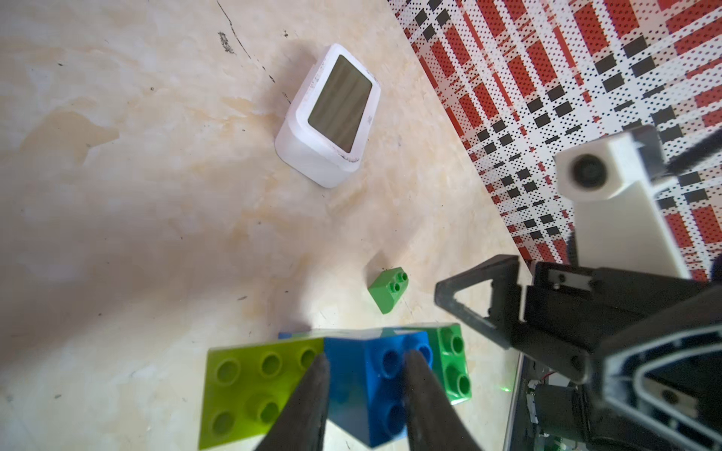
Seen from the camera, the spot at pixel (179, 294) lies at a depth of 16.7 cm.
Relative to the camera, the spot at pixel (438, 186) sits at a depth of 41.4 cm.
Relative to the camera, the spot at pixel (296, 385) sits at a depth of 10.4 cm.
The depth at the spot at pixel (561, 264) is 18.2 cm.
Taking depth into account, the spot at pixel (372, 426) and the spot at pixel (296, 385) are 3.8 cm apart.
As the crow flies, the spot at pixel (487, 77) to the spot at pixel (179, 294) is 57.4 cm.
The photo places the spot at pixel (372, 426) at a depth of 8.2 cm.
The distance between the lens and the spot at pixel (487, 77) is 49.0 cm.
